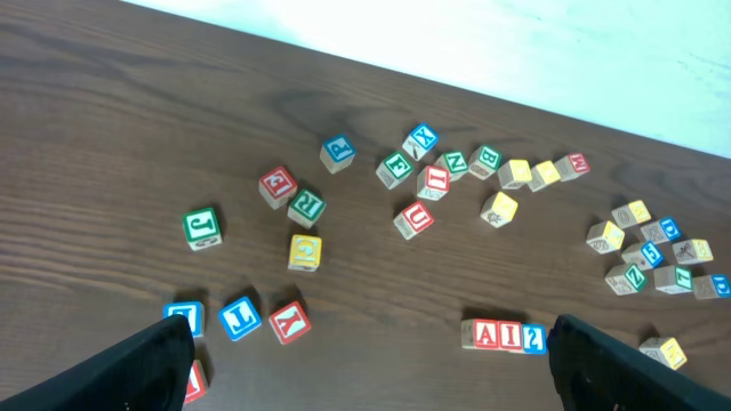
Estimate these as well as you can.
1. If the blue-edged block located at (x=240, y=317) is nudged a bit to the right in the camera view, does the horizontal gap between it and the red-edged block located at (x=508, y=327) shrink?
yes
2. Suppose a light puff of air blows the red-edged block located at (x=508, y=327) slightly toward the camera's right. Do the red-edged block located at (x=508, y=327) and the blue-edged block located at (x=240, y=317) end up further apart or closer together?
further apart
